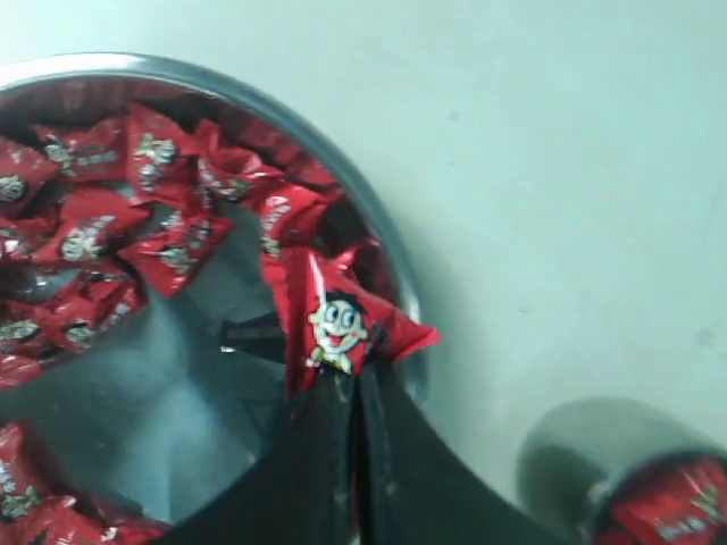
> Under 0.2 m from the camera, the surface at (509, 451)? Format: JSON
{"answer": false}
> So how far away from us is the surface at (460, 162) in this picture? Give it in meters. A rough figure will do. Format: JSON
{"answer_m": 0.24}
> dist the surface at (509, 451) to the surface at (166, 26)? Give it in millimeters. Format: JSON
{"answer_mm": 233}
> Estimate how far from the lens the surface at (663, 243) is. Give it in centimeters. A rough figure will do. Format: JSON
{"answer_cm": 25}
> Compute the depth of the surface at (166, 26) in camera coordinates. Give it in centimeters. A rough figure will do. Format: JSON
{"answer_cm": 24}
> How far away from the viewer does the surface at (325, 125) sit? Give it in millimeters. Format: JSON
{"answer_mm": 242}
